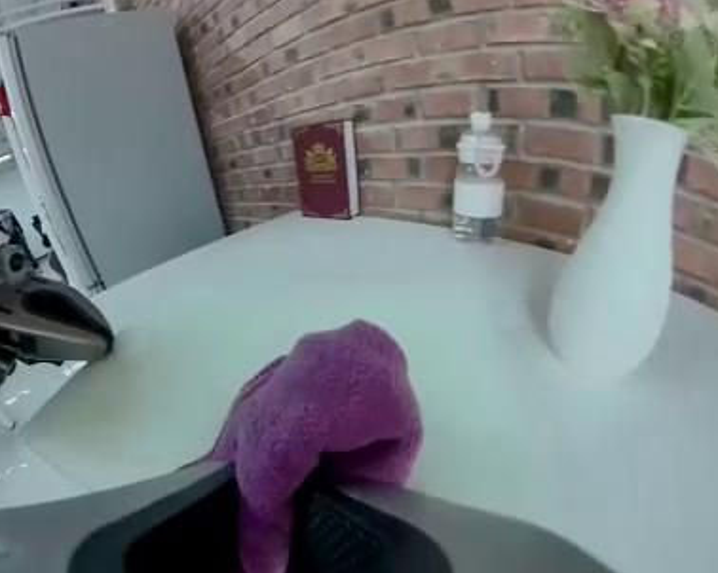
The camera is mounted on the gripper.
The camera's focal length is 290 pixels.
Is the distance from the camera to pixel <358, 268> greater than the distance to pixel <346, 86>?
1) Yes
2) No
2

Is the distance from the camera to pixel <378, 380> greater than the distance to pixel <86, 80>?
1) No
2) Yes
1

Is the distance from the camera to pixel <422, 359> greater than the distance to pixel <382, 240>?
1) Yes
2) No
2

Tell me the distance from the viewpoint to pixel <413, 183>.
1) 0.613 m
2) 0.304 m
1

Give me the direct distance from pixel <86, 80> to pixel <378, 380>.
1) 1.518 m
2) 1.057 m
2

